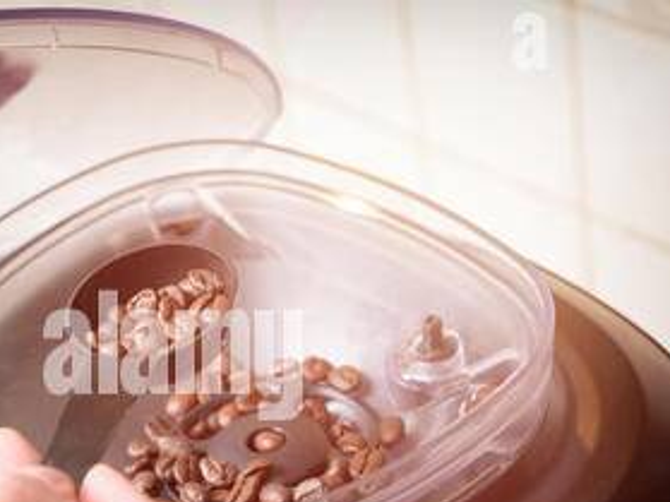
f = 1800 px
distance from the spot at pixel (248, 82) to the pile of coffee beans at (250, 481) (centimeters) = 12.7
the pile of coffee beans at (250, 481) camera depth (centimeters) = 51.5
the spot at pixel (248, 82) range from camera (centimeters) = 55.3
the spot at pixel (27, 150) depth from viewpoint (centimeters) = 59.1
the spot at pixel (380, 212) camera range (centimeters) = 55.7
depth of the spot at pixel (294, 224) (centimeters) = 58.4
